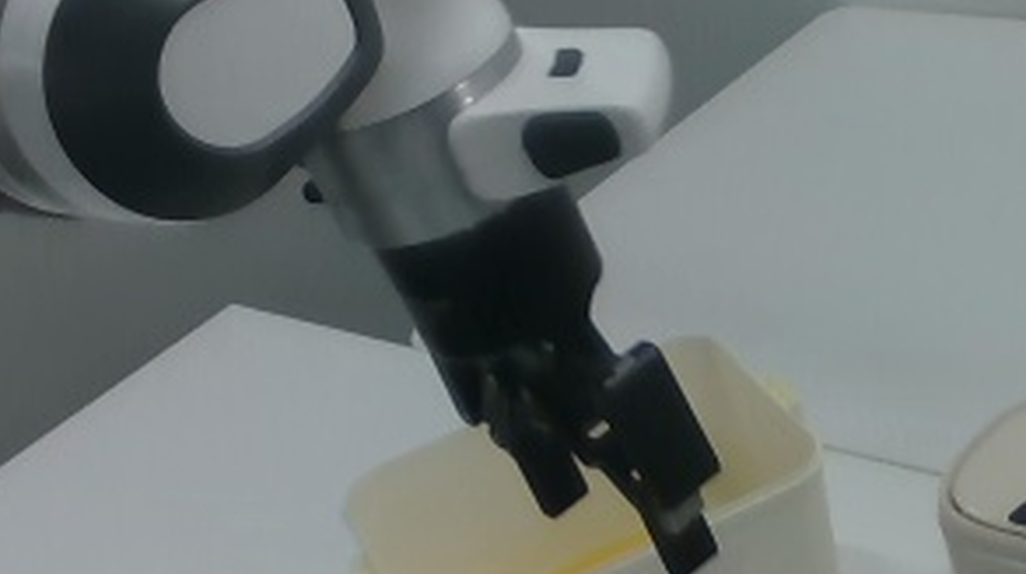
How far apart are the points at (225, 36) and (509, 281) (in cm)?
15.3
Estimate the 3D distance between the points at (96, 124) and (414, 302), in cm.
16.6
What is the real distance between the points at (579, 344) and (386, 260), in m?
0.075
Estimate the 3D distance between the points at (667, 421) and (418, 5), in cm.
17.2
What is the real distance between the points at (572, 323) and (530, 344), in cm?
1.7
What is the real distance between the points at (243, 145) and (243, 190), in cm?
2.3
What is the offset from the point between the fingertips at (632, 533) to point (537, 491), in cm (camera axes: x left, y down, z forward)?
4.0, -1.6, 2.0
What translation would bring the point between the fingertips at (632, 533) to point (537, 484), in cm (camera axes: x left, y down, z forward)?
4.0, -1.9, 1.9
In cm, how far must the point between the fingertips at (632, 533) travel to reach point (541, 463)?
5.1
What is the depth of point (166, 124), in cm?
62.8
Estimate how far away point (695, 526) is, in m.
0.804
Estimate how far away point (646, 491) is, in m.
0.788
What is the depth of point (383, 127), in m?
0.711
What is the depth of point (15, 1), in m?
0.632
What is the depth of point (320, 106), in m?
0.668
